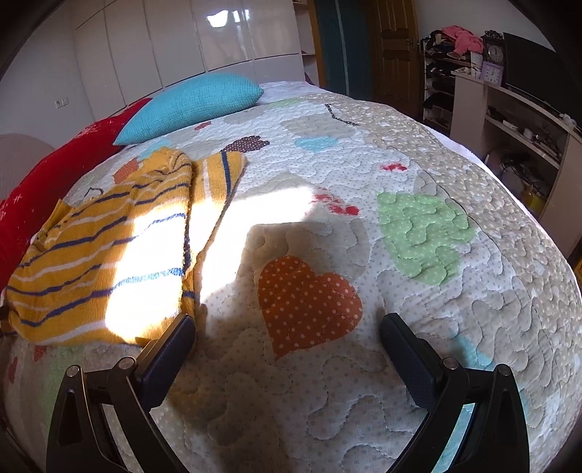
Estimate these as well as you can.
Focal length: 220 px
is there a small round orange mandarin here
no

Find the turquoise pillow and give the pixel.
x=192, y=106

